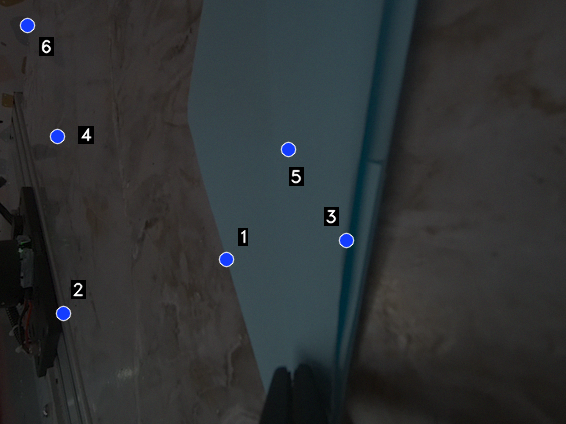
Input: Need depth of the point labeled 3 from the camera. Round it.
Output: around 9 cm
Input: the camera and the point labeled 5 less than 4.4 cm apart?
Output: no
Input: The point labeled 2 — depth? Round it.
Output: around 30 cm
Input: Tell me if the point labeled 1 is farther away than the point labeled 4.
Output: no
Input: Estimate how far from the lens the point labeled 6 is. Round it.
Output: around 49 cm
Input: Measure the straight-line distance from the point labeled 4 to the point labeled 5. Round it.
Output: around 32 cm
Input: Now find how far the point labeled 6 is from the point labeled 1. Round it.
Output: around 57 cm
